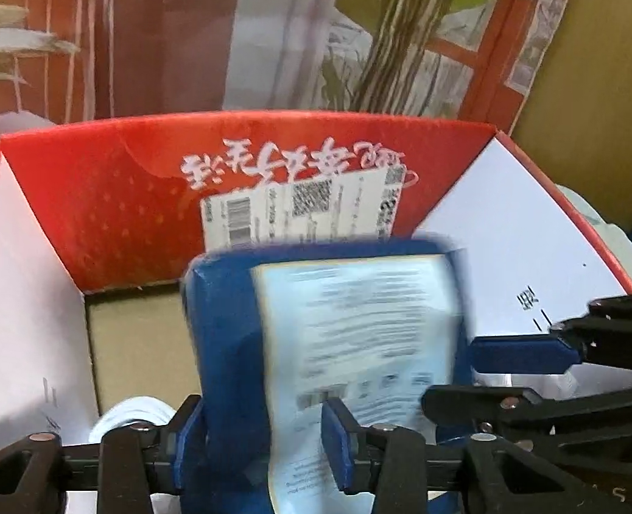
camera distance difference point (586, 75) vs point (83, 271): 27 cm.
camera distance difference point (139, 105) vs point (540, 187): 13 cm.
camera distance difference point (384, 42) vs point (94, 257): 21 cm.
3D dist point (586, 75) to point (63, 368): 65 cm.
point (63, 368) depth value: 18 cm.
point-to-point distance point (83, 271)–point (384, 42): 36 cm.
